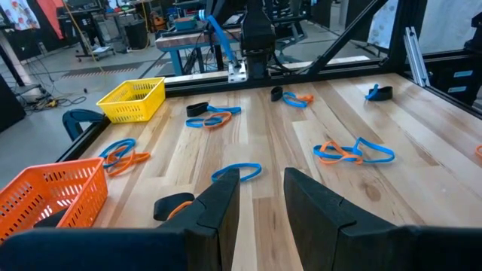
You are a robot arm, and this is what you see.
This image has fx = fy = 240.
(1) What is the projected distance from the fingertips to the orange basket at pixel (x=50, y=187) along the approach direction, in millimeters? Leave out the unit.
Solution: 208
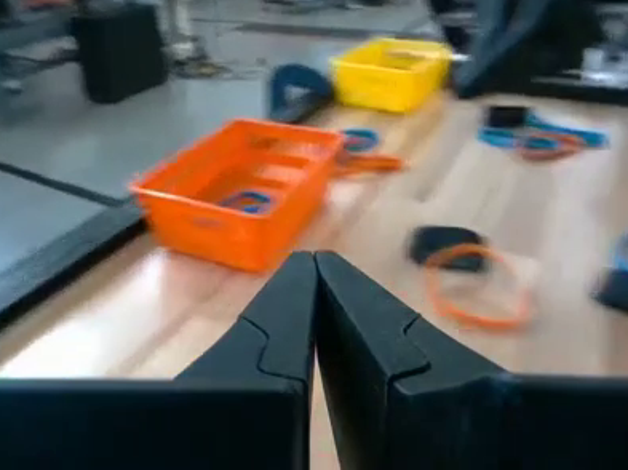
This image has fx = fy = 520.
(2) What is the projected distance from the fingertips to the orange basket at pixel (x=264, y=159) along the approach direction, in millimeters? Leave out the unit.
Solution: 361
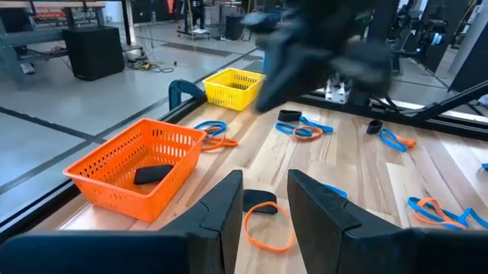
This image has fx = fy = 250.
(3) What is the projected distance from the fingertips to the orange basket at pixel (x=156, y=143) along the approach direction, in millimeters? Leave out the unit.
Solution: 277
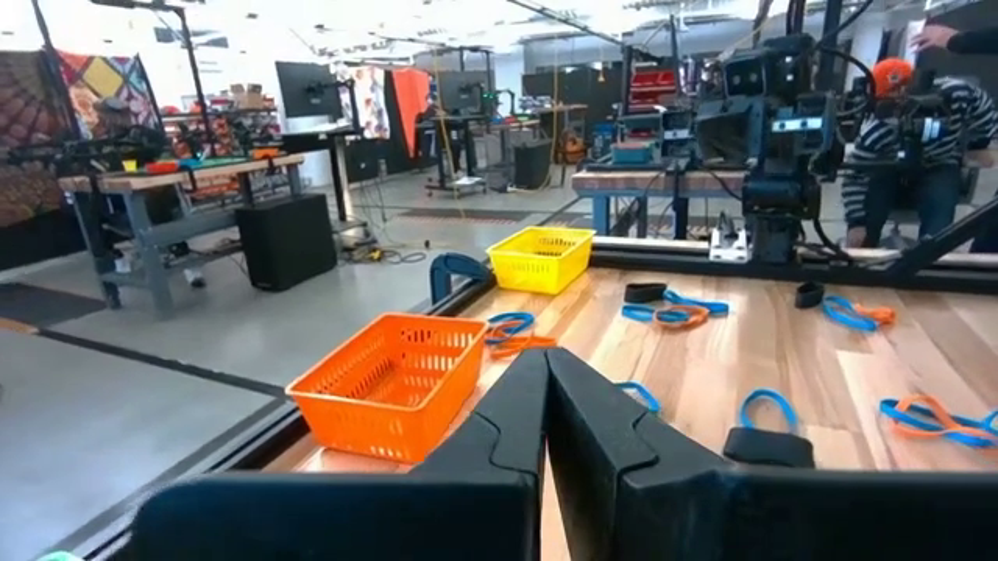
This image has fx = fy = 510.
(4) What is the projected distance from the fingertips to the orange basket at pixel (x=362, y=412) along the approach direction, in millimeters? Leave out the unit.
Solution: 213
